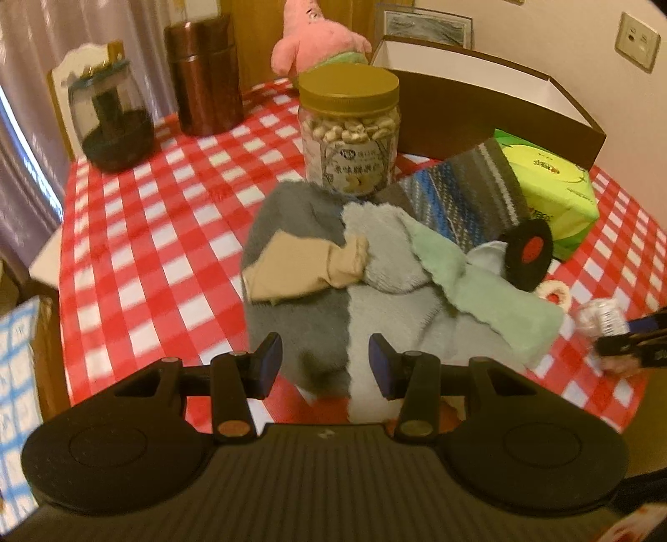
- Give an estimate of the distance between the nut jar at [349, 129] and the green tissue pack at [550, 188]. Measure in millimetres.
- 203 mm
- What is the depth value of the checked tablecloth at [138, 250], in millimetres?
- 297 mm
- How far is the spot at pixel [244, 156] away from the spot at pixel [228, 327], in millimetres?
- 253 mm
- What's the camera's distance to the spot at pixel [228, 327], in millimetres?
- 247 mm
